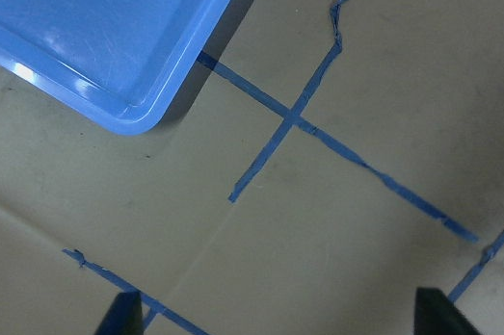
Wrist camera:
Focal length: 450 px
1. Give me the in-plane correction for aiming the gripper at the blue tray at (98,3). Give it in cm. A rough figure will do. Count right and up as positive.
[-15, 15]
2. how far do I still have to push forward to be even with the blue tray at (98,3)
Give it in cm. A rough figure will do.
27
